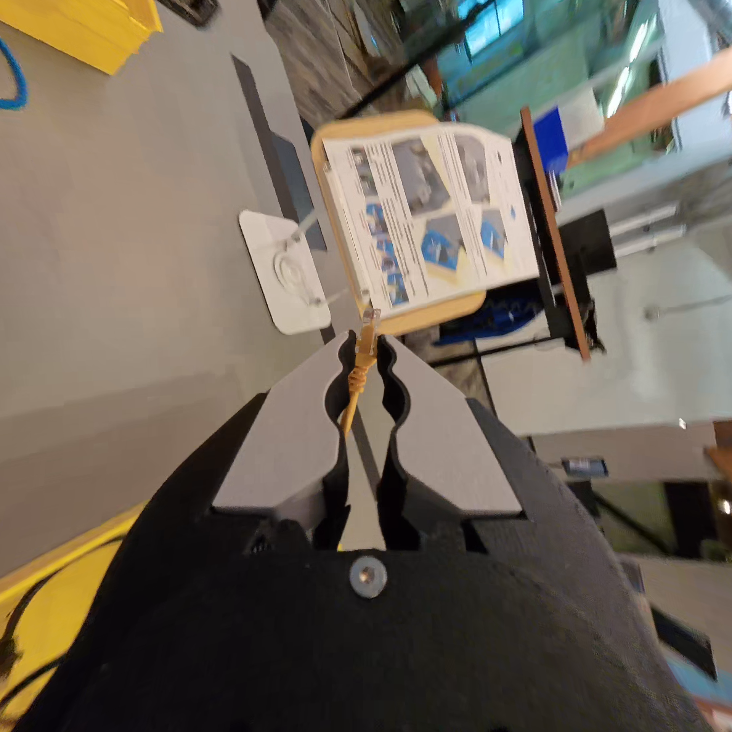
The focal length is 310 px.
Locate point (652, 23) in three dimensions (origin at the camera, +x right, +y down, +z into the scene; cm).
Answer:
(270.4, -322.9, 289.8)

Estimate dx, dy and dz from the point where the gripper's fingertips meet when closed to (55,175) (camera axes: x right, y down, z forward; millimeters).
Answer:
(-331, -188, 175)

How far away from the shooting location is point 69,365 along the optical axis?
0.999 ft

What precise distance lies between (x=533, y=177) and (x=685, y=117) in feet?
9.105

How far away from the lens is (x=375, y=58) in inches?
129.28

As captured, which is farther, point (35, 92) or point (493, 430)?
point (35, 92)

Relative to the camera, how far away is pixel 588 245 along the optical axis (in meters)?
1.551

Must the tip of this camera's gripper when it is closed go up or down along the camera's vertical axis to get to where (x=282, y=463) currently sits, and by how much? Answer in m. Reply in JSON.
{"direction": "down", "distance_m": 0.038}

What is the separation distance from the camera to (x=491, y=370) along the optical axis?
15.129ft

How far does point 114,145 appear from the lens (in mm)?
384

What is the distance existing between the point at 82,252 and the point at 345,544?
1.888 feet

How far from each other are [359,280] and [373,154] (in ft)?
0.682

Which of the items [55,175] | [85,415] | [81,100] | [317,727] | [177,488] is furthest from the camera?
[81,100]

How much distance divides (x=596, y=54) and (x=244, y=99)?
18.065 feet

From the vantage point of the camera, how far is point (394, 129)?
49.7 cm

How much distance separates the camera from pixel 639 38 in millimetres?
3108

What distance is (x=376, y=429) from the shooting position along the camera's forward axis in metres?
0.739

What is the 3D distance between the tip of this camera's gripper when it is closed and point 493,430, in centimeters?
8.4

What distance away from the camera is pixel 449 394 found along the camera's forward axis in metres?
0.096

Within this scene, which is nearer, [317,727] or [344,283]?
[317,727]

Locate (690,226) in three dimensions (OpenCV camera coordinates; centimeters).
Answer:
(327.5, -140.6, 309.9)

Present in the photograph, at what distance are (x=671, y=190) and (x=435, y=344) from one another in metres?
3.274

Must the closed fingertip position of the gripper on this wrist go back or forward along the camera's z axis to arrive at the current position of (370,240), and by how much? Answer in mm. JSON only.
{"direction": "forward", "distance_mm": 333}

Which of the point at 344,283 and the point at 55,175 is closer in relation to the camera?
the point at 55,175

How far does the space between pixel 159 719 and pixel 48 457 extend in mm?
360

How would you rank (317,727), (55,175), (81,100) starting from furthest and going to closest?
(81,100) > (55,175) > (317,727)

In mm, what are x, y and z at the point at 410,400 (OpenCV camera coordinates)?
(14, 10, 93)
